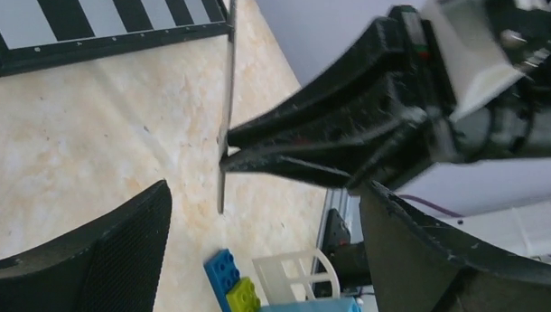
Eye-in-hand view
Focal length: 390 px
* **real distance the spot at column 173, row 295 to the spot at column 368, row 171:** 198 millimetres
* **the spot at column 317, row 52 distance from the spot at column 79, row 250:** 671 millimetres
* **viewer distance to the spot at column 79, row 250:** 82 millimetres
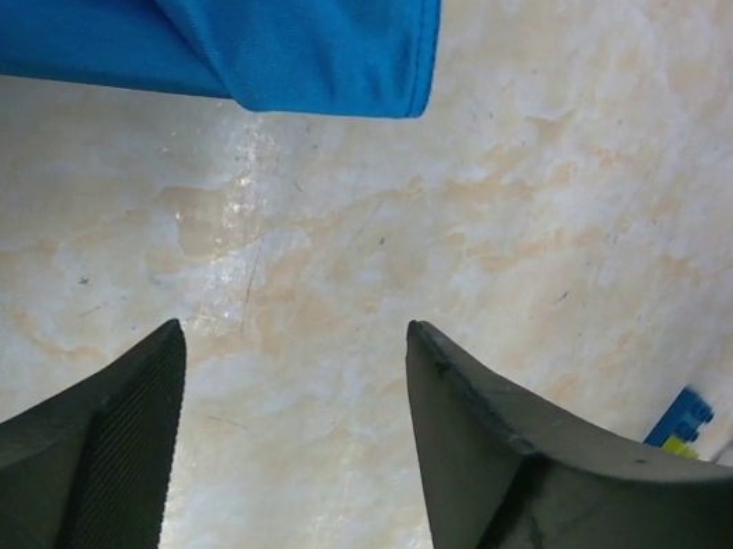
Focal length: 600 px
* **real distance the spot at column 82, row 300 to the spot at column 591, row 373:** 282 millimetres
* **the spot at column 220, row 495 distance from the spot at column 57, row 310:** 110 millimetres
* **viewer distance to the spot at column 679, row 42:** 280 millimetres
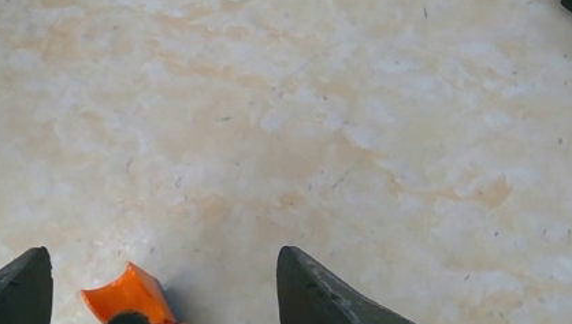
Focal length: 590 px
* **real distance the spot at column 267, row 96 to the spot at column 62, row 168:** 150 millimetres
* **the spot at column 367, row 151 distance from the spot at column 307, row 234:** 63 millimetres
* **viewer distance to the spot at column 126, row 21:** 436 millimetres
